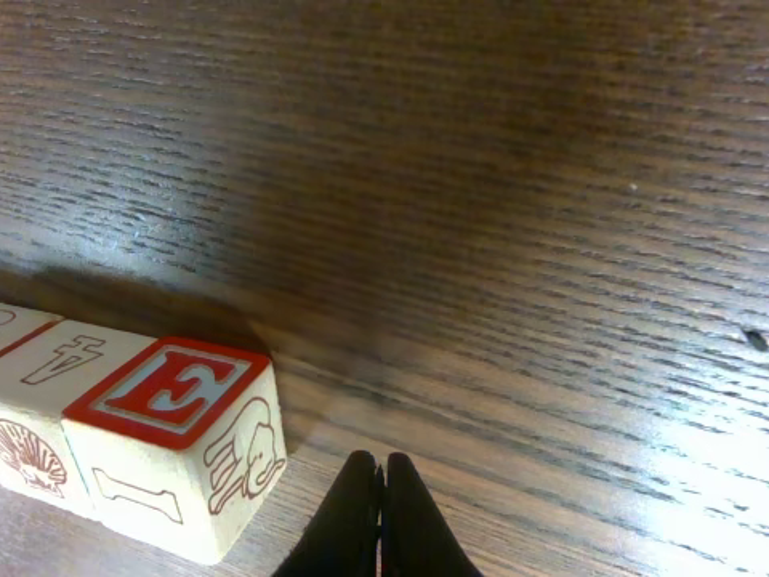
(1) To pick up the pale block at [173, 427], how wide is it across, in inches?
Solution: Something like 2 in.
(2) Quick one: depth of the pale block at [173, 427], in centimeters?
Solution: Its depth is about 9 cm.
